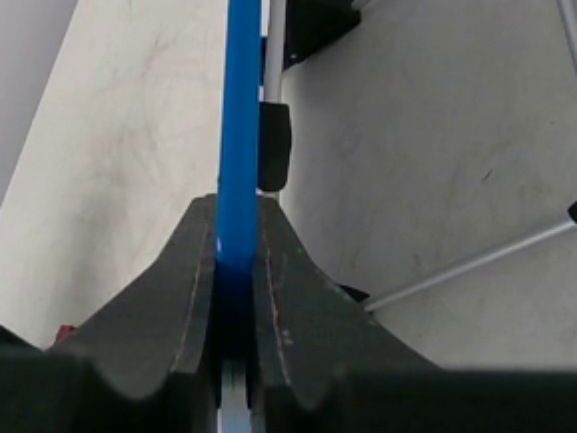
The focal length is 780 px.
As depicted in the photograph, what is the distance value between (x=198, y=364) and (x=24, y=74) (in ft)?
2.652

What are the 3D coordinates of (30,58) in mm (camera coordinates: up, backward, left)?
(171, -819, 280)

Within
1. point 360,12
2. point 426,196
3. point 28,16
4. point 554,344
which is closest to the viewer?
point 554,344

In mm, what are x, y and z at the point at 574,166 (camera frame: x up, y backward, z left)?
(16, -243, -87)

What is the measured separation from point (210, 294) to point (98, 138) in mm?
527

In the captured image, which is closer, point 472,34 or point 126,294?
point 126,294

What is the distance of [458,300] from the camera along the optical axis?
265 mm

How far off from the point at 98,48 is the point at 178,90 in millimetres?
209

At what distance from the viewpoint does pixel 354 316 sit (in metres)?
0.093

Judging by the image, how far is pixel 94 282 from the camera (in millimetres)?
515

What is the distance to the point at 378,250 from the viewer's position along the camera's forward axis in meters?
0.303

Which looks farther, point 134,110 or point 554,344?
point 134,110

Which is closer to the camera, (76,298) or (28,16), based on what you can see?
(76,298)

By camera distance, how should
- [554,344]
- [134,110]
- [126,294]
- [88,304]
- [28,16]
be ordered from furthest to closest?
[28,16] → [134,110] → [88,304] → [554,344] → [126,294]

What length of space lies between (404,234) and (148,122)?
0.286 metres

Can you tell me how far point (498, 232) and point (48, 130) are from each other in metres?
0.558

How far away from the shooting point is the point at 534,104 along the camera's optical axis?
26.4cm

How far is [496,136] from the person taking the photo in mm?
273

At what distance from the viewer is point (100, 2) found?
734mm

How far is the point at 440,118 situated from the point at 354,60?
0.239ft

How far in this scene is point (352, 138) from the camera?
0.339 metres

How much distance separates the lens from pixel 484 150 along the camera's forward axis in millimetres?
276

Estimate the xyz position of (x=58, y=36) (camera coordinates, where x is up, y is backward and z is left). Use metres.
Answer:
(0.199, -0.837, 0.255)
